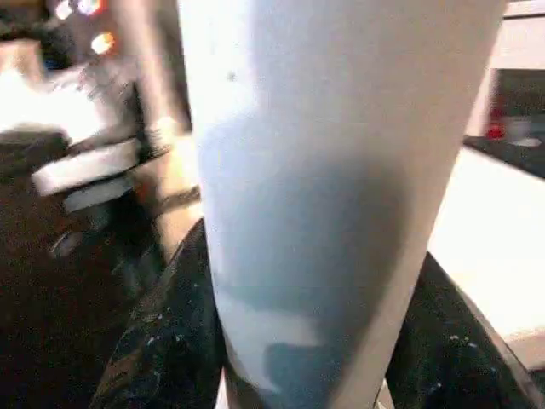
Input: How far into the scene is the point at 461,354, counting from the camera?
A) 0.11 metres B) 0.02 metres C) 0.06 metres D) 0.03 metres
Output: C
